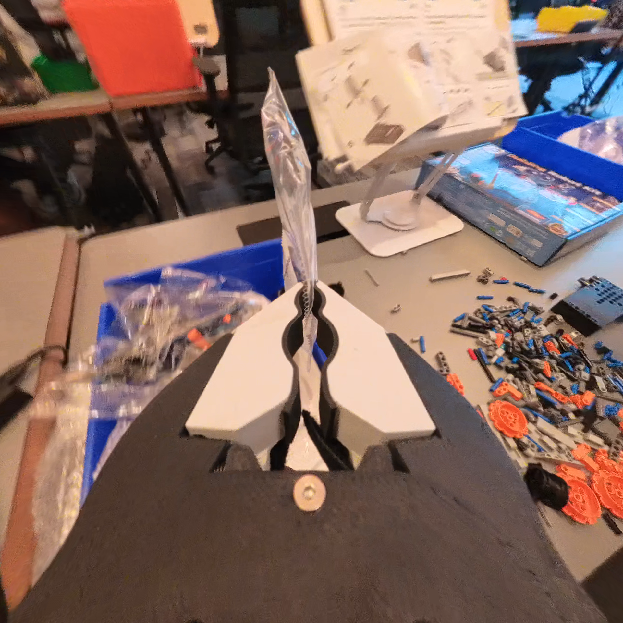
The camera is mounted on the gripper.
I want to know how far the grey desk seen at (404,303) is from the camera.
[a] 408 mm
[b] 196 mm
[a]
Tell me the distance between point (262,225) and the grey desk seen at (404,303).
[a] 985 mm
[b] 316 mm
[c] 558 mm
[d] 1741 mm
[b]
Who's farther from the camera here, point (401,77) or point (238,97)?
[a] point (401,77)
[b] point (238,97)
[b]
Please report the distance between the lens and point (47,519).
[a] 349 mm
[b] 180 mm
[b]
Which of point (103,334) and point (340,398) is the camera farther from?
[a] point (340,398)
[b] point (103,334)
[b]
From where this photo was taken, how far away is point (569,183)?
[a] 1062 mm
[b] 525 mm
[c] 2149 mm
[b]
What's the distance from my viewpoint to point (262,225)?
[a] 525 mm
[b] 2225 mm
[c] 1081 mm
[d] 4581 mm
[a]
distance from point (401,77) to point (340,398)?
[a] 411 mm
[b] 1558 mm
[c] 800 mm
[d] 3035 mm
[a]
